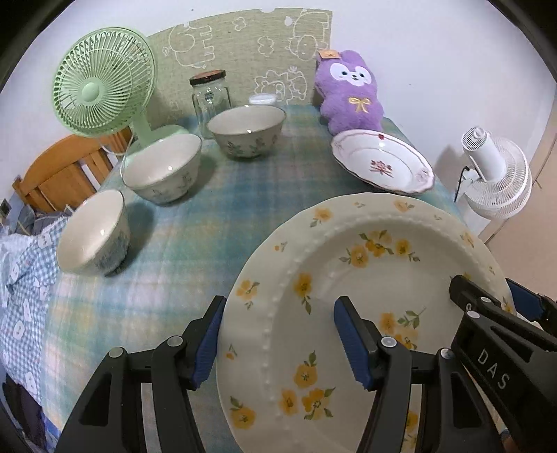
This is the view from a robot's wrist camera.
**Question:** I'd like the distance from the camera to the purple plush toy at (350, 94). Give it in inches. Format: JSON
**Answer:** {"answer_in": 12.7}

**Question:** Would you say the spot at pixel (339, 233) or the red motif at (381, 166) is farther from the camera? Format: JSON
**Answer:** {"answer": "red motif at (381, 166)"}

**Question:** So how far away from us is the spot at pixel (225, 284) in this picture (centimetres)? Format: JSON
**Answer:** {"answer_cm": 21.6}

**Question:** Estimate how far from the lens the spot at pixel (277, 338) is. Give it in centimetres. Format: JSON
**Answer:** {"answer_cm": 9.6}

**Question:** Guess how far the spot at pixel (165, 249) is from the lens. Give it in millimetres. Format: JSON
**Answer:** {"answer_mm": 244}

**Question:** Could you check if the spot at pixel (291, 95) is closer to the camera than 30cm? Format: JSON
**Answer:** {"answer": false}

